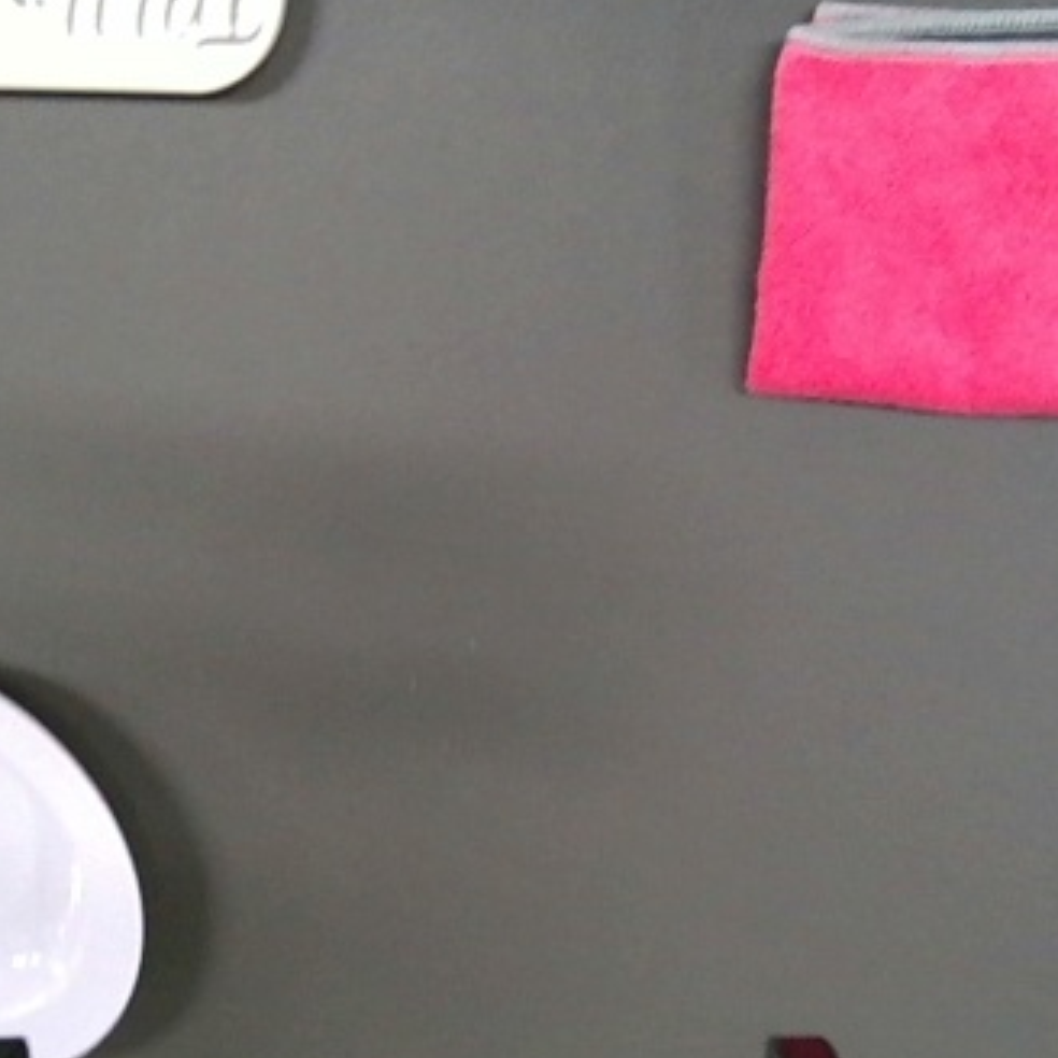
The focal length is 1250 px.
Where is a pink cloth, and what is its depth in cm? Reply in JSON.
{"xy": [969, 159], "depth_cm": 39.2}
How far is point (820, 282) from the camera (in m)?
0.415
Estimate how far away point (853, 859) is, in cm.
49.3
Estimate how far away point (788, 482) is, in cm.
45.3
